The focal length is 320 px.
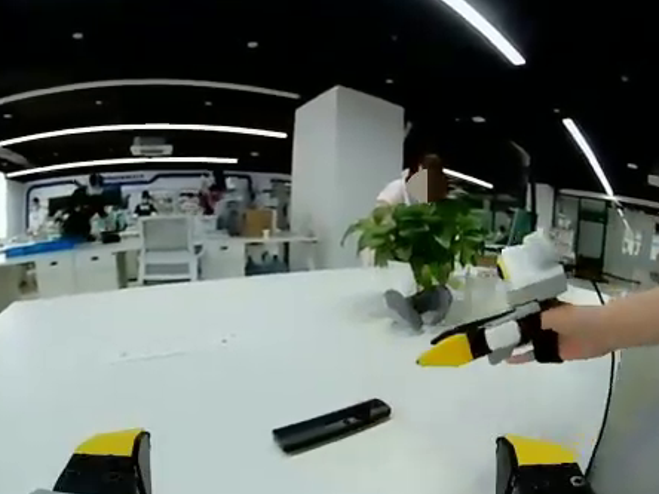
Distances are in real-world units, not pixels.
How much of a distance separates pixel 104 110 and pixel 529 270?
4590mm

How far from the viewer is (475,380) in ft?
1.435

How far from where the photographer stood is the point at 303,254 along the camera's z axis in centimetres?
337.6

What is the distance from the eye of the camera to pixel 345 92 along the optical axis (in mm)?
3139

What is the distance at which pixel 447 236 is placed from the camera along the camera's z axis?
2.314 ft

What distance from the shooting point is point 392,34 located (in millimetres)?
2190

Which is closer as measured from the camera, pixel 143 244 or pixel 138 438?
pixel 138 438

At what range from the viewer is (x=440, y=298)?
71.9cm

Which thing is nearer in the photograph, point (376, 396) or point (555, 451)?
point (555, 451)

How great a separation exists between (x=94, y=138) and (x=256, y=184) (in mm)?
2992

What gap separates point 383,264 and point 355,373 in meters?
0.431

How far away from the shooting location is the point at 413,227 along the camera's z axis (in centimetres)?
76.1

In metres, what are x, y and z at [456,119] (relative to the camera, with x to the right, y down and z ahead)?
(1.679, -1.746, 3.724)

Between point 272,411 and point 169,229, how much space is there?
7.100 ft

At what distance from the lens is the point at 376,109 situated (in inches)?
129.98

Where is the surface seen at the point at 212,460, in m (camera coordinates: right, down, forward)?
(-0.123, 0.219, 0.255)

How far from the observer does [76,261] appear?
1.920m

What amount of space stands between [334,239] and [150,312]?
8.331ft

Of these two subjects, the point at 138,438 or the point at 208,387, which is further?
the point at 208,387

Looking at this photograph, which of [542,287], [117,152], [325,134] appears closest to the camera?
[542,287]

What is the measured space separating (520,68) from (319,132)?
7.474ft

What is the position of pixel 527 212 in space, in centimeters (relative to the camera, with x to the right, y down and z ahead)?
(117.2, -23.3, 159.4)

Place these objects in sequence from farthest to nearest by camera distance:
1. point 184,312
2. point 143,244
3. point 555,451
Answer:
1. point 143,244
2. point 184,312
3. point 555,451
